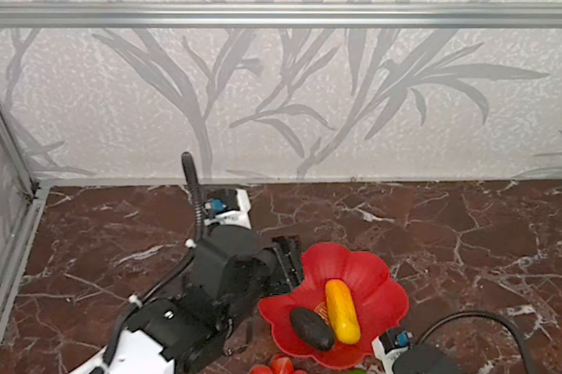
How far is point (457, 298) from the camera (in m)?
1.059
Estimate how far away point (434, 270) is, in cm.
109.8
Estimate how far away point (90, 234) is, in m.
1.157
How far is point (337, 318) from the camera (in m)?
0.981
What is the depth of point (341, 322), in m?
0.972
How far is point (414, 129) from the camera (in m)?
1.190
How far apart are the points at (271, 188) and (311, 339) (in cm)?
39.8
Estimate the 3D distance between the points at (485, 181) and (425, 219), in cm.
18.2
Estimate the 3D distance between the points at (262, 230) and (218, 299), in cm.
56.1
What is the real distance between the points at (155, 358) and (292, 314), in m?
0.469
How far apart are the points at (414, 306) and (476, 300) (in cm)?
11.3
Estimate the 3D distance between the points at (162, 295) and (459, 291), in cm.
63.7
